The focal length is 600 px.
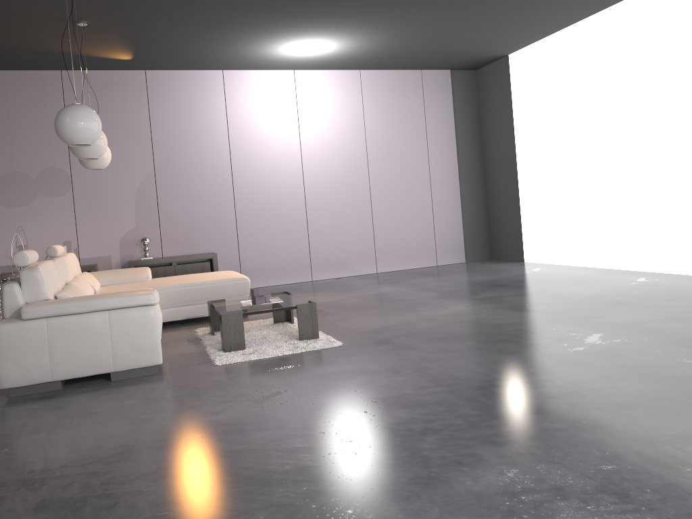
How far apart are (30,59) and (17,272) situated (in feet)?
8.14

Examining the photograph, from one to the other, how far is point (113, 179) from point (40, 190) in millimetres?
847

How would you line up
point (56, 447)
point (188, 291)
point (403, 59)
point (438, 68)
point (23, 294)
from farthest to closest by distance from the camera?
point (438, 68) → point (403, 59) → point (188, 291) → point (23, 294) → point (56, 447)

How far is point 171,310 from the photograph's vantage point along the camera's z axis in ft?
18.3

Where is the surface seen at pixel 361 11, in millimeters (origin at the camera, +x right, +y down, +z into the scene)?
(158, -2270, 6230)

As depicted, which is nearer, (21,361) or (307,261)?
(21,361)

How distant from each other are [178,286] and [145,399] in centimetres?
239

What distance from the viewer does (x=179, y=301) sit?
5.60 metres

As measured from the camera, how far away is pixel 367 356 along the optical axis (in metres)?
3.83

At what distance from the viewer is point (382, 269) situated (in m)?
8.89

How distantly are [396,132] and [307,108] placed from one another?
1396mm

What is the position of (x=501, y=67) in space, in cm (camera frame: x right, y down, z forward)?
(229, -240, 882)

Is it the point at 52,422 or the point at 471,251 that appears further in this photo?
the point at 471,251

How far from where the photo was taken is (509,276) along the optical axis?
7.26 m

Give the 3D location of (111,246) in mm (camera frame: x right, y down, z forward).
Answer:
(-3001, 210, 7649)

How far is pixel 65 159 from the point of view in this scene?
7480mm

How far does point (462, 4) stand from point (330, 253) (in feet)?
12.7

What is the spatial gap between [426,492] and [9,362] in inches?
108

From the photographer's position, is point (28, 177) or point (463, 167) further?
point (463, 167)

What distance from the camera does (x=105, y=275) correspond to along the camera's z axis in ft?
19.8

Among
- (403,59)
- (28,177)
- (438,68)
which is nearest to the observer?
(28,177)

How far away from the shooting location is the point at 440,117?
9.20 m

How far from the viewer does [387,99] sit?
29.3 ft
